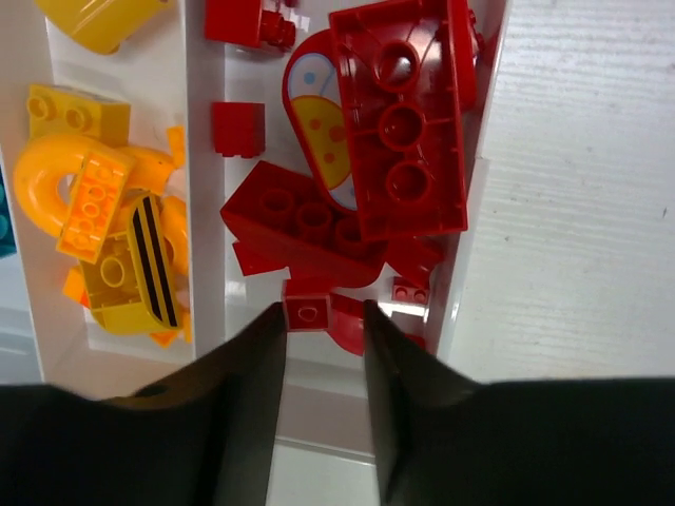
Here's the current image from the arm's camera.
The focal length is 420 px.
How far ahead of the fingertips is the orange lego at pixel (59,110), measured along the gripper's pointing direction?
About 0.070 m
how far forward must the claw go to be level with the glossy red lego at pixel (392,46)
About 0.033 m
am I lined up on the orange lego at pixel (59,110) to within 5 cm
No
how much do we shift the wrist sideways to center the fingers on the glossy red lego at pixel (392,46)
0.020 m to the right
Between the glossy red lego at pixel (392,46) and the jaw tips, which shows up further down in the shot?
The jaw tips
